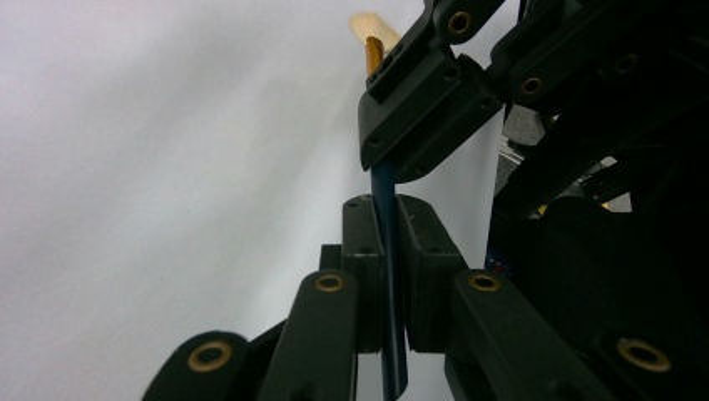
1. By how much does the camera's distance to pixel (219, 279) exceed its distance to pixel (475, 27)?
It's 5.4 cm farther away.
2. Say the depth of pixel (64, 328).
It's about 11.6 cm away.
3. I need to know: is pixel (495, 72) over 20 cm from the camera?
No.
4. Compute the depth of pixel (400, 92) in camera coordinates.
I'd say 9.9 cm.
